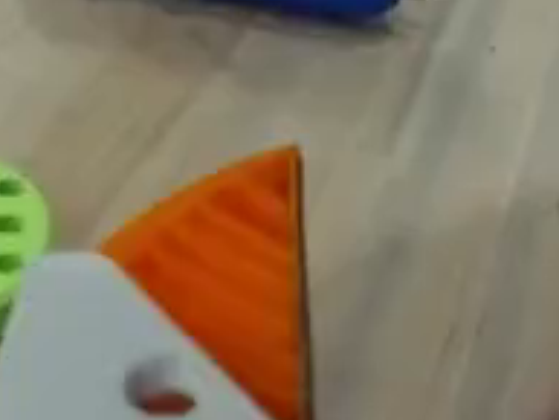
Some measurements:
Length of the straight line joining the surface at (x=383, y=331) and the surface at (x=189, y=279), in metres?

0.229 metres

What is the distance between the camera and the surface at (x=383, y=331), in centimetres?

38.6 centimetres

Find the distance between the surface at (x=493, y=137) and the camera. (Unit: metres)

0.485 metres

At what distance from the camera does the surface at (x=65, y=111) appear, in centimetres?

45.6 centimetres

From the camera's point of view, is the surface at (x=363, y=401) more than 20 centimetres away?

yes

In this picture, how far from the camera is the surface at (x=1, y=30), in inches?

19.5 inches

